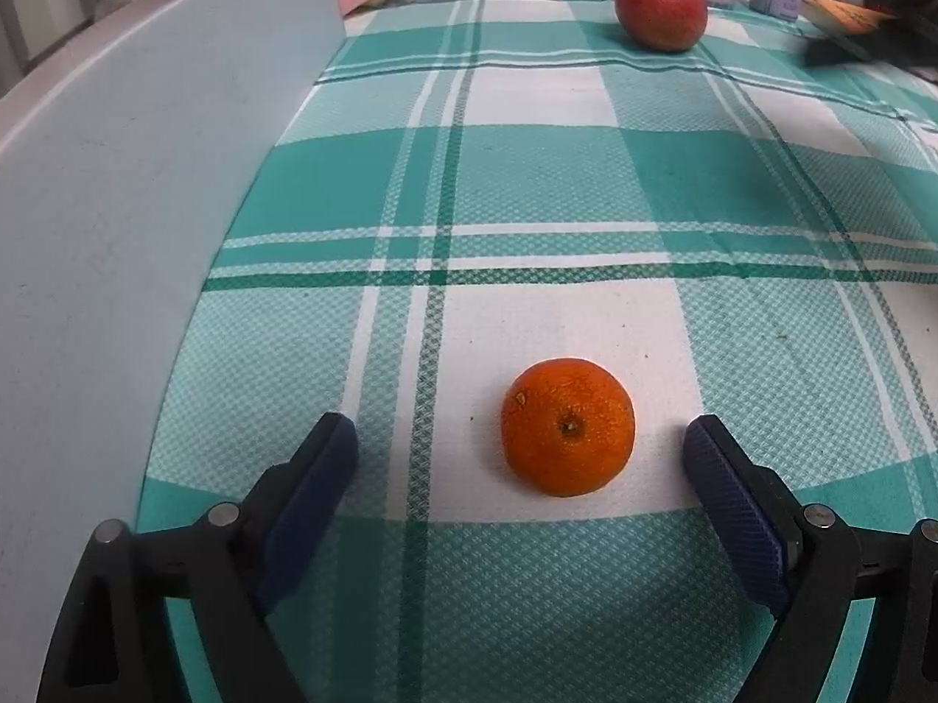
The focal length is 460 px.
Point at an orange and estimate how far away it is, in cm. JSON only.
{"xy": [568, 423], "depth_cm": 9.6}
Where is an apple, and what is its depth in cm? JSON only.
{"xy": [659, 1], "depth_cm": 24.2}
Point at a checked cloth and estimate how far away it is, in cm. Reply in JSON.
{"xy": [494, 188], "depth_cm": 17.9}
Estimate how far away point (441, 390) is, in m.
0.125
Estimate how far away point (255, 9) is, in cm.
17.1
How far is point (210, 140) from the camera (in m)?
0.151
